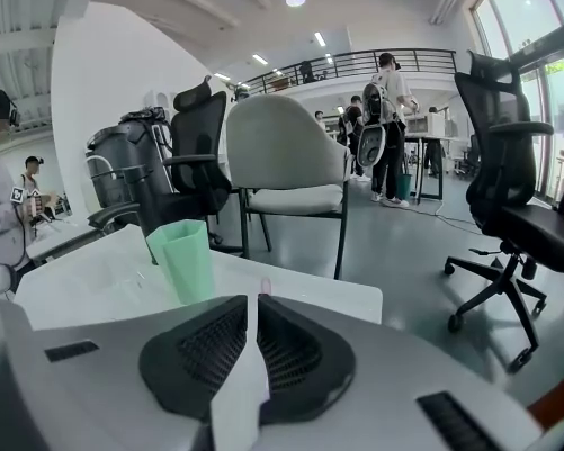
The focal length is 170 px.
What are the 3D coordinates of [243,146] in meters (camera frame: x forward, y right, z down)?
(0.481, -0.113, -0.243)

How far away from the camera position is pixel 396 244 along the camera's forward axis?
1.14 m

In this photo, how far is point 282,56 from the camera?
3997 mm

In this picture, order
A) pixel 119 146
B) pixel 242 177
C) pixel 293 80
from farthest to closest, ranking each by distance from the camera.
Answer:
pixel 293 80 > pixel 119 146 > pixel 242 177

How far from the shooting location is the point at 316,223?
1.48 meters

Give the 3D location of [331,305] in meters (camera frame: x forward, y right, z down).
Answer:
(0.177, 0.054, 0.086)

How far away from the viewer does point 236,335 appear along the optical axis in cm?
8.8

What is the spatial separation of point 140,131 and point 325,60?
575.0 centimetres

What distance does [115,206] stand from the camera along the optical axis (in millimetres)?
180

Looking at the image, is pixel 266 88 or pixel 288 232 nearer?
pixel 288 232

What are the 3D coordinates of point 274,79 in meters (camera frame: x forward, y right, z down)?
(4.536, -0.090, -4.827)

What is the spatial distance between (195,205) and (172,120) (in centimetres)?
76.2

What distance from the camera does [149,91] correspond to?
1548 mm

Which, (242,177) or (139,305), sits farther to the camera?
(242,177)

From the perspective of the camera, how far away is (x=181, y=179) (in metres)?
0.95

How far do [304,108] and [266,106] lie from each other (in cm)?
9.9

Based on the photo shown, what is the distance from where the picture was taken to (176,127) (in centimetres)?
89.1

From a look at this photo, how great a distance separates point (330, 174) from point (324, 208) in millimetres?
178

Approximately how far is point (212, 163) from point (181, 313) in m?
0.79

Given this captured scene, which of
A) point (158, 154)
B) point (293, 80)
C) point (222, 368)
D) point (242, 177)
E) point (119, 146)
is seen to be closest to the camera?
point (222, 368)

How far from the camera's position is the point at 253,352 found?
0.14 meters

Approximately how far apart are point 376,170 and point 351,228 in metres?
0.90

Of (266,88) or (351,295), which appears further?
(266,88)
